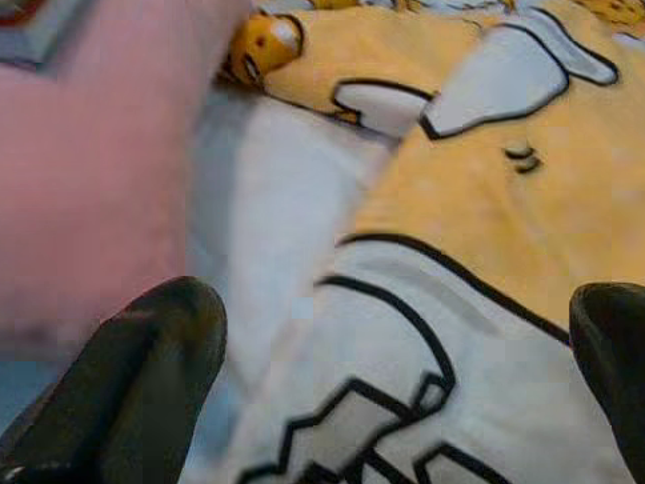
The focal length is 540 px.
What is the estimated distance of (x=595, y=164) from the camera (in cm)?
28.1

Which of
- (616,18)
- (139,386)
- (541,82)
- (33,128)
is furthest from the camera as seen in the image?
(616,18)

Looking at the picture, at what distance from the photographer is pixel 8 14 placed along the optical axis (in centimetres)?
22.8

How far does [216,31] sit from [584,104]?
0.237 m

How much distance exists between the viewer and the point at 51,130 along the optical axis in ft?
0.712

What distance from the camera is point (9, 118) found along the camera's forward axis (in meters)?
0.215

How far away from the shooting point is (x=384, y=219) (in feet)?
0.898

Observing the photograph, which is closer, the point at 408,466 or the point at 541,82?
the point at 408,466

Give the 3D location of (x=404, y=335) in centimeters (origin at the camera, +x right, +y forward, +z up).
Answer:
(3.7, 24.2, -4.2)

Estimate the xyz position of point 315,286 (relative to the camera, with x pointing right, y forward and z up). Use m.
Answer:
(-0.004, 0.261, -0.021)

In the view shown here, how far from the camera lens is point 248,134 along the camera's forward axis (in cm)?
39.3

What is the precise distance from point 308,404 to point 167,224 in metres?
0.097

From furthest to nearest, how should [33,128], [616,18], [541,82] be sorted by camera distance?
[616,18] > [541,82] > [33,128]

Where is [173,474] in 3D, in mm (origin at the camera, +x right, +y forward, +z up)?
(-21, 79, -34)

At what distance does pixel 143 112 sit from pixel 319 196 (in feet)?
0.403

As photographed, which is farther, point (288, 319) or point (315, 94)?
point (315, 94)

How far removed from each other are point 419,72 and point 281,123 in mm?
107

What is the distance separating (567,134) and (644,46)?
13.41 inches

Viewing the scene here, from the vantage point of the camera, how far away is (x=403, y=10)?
2.058 feet

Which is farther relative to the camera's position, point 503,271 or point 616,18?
point 616,18

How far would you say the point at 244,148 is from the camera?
0.379 m

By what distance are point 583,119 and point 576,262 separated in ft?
0.314

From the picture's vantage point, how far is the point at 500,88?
31.6 centimetres
